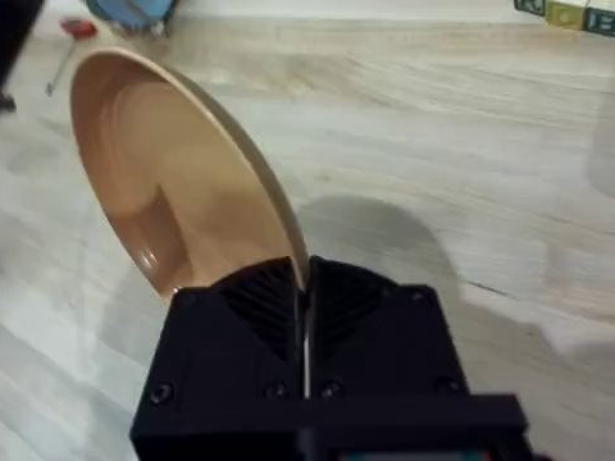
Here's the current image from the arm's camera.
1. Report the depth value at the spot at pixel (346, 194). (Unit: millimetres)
Roughly 433 millimetres.
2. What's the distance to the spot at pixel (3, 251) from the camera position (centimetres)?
Roughly 63.6 centimetres.
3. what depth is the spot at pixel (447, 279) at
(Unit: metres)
Roughly 0.373 metres.
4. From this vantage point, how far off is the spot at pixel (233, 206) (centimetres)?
Roughly 21.9 centimetres.
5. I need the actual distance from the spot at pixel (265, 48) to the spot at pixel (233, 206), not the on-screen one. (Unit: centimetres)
Roughly 36.8 centimetres.
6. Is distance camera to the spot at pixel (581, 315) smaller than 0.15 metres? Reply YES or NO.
NO.
